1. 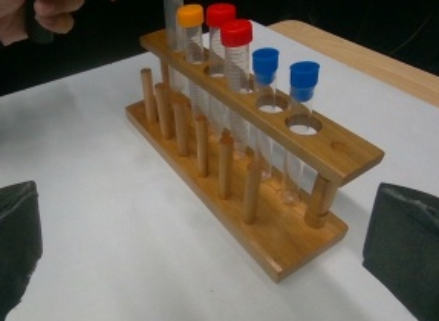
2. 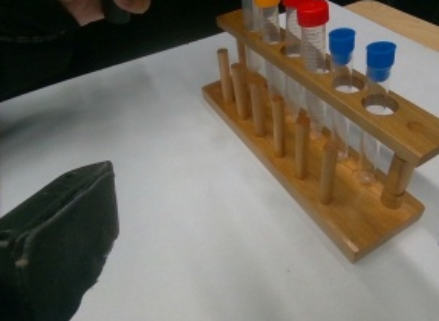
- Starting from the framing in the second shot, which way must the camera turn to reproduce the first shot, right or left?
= right
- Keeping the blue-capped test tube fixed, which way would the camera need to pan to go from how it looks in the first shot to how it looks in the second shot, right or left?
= left
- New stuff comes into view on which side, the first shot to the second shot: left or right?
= left
